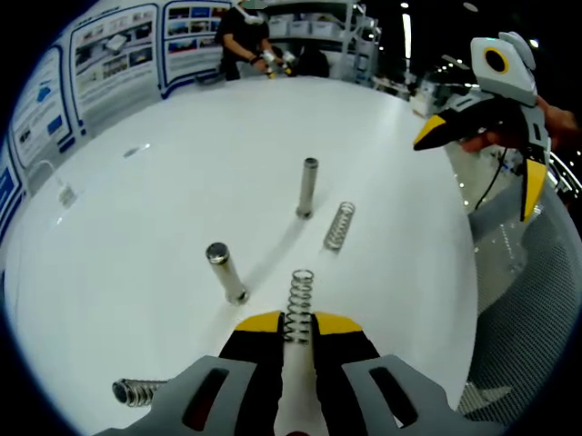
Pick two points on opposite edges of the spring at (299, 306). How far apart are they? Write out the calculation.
Actual size: about 1.6 cm
Edge pixels: (287, 305), (310, 307)
Size in the image = sqrt((310 - 287)^2 + (307 - 305)^2) = 23 px
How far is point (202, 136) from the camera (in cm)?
30.1
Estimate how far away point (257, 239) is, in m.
0.163
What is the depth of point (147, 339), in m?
0.092
